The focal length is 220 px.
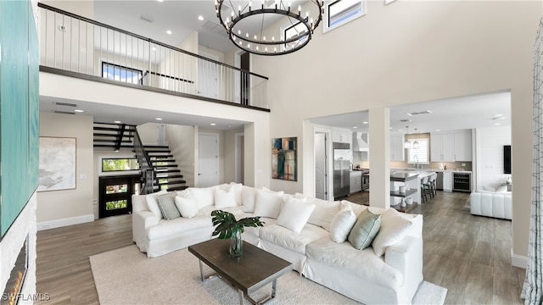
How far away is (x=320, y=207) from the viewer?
365cm

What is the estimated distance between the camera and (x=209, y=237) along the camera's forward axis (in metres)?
4.12

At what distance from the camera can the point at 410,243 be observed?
8.06 ft

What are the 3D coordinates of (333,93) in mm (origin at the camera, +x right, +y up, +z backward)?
(1420, 1361, -5148)

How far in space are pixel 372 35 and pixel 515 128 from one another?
281 cm

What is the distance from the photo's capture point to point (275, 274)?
2.27 m

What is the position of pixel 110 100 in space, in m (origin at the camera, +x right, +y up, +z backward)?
(-2.91, 0.94, -4.04)

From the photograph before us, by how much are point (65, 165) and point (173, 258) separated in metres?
3.80

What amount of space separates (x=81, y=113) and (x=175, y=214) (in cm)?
330

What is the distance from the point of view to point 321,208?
11.9 feet

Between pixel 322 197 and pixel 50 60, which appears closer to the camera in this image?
pixel 50 60

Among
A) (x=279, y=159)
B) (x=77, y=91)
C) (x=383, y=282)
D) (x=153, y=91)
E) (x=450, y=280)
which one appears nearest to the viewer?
(x=383, y=282)

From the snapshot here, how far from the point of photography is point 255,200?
4516 mm

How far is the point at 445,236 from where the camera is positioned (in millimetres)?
4285

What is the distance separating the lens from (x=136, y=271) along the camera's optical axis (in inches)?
122

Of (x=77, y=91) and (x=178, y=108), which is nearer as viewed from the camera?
(x=77, y=91)

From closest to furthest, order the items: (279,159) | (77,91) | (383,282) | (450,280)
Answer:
(383,282) < (450,280) < (77,91) < (279,159)

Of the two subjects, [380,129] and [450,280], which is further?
[380,129]

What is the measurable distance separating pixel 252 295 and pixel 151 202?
252 cm

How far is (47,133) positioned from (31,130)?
4981 millimetres

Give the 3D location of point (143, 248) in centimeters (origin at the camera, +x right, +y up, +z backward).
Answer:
(-210, -158, -367)

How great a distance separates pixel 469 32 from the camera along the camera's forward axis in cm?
346

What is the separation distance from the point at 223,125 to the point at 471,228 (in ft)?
21.9
